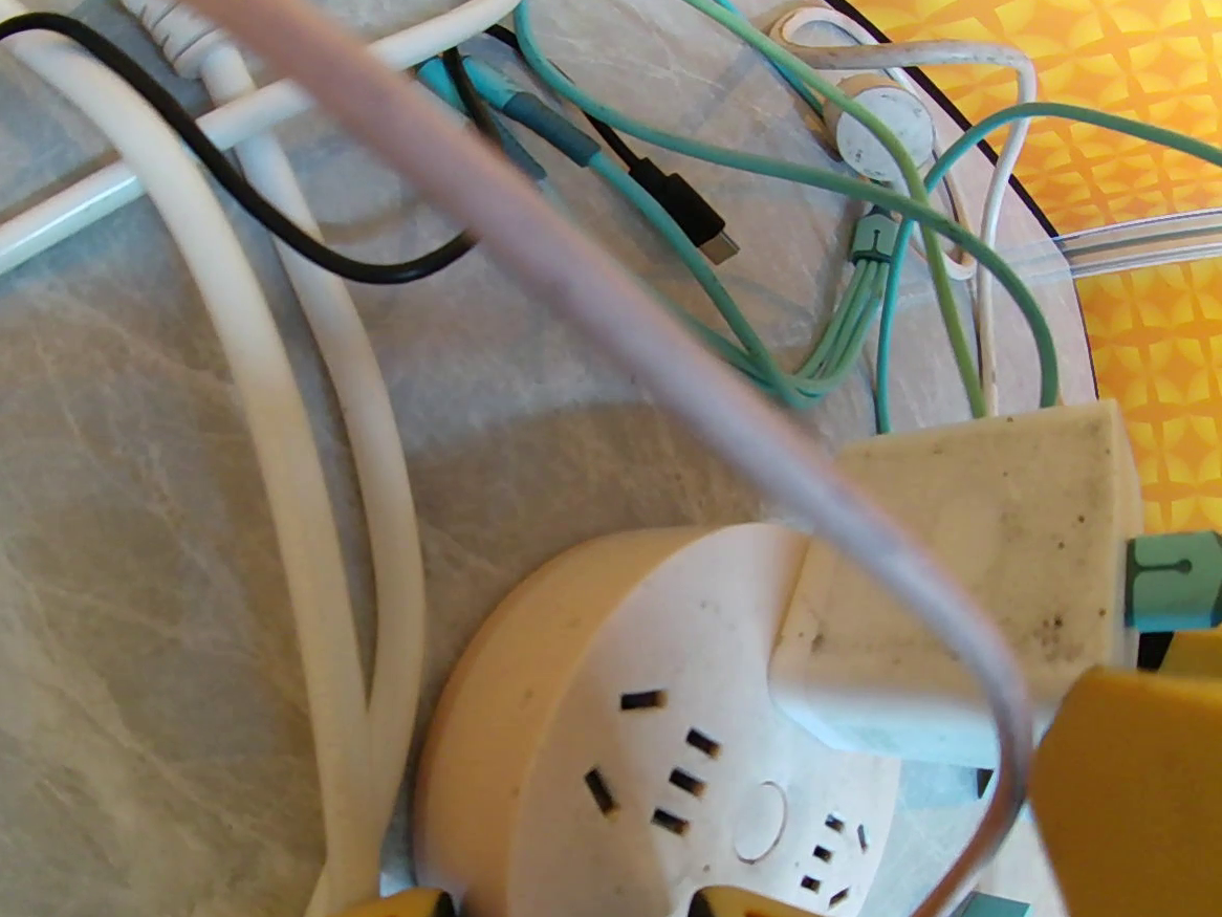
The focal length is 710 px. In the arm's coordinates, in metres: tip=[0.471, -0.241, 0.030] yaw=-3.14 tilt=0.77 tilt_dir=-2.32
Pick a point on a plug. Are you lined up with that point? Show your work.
Plug: pixel (970, 562)
Spot straight below the gripper: (515, 879)
Gap right in the picture ≈ 0.050 m
Gap up in the picture ≈ 0.044 m
Picture right, in the arm's axes = (cos(yaw), sin(yaw)) = (cos(-3.14), sin(-3.14)) = (-1.000, -0.002)
Picture up, in the arm's axes = (-sin(yaw), cos(yaw)) = (0.002, -1.000)
Move = gap right × picture right + gap up × picture up = 0.050 × (-1.000, -0.002) + 0.044 × (0.002, -1.000) = (-0.050, -0.044) m
New position = tip + move = (0.471, -0.241) + (-0.050, -0.044) = (0.421, -0.285) m
Length of the move = √((-0.050)² + (-0.044)²) = 0.067 m
Lined up (within 0.02 m)? 0.067 ≥ 0.02, so no
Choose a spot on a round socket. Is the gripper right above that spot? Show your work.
Round socket: pixel (614, 792)
Spot straight below the gripper: (515, 879)
Gap right in the picture ≈ 0.010 m
Gap up in the picture ≈ 0.014 m
Picture right, in the arm's axes = (cos(yaw), sin(yaw)) = (cos(-3.14), sin(-3.14)) = (-1.000, -0.002)
Picture up, in the arm's axes = (-sin(yaw), cos(yaw)) = (0.002, -1.000)
Move = gap right × picture right + gap up × picture up = 0.010 × (-1.000, -0.002) + 0.014 × (0.002, -1.000) = (-0.010, -0.014) m
New position = tip + move = (0.471, -0.241) + (-0.010, -0.014) = (0.461, -0.255) m
Length of the move = √((-0.010)² + (-0.014)²) = 0.017 m
Lined up (within 0.02 m)? 0.017 < 0.02, so yes
